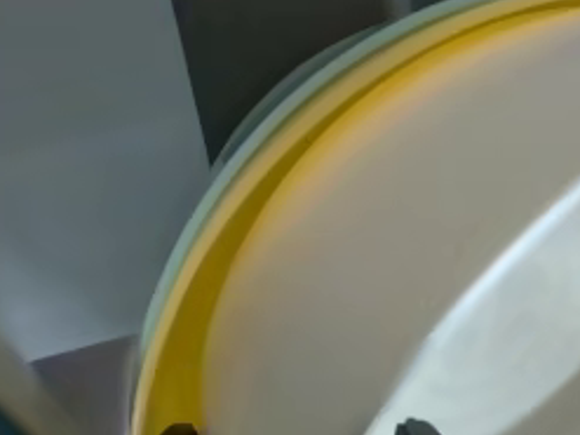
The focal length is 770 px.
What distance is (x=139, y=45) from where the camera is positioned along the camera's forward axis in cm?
13.4

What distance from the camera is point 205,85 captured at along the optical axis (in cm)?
13.9

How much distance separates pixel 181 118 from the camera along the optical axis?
0.140m

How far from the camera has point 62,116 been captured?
5.32 inches

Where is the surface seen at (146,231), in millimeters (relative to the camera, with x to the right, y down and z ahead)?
(-27, 3, 146)

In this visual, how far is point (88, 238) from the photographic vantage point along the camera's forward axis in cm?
14.4

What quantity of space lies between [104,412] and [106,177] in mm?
50

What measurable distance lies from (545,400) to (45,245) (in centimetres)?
10.4

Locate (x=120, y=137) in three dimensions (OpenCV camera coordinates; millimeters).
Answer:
(-31, -14, 138)

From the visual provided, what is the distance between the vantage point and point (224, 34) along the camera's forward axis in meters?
0.136

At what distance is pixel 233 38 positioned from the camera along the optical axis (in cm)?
13.7

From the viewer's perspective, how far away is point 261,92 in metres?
0.142

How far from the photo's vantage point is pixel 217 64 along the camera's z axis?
0.453 feet

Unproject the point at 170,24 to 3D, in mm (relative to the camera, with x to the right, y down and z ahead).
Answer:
(-21, -34, 134)
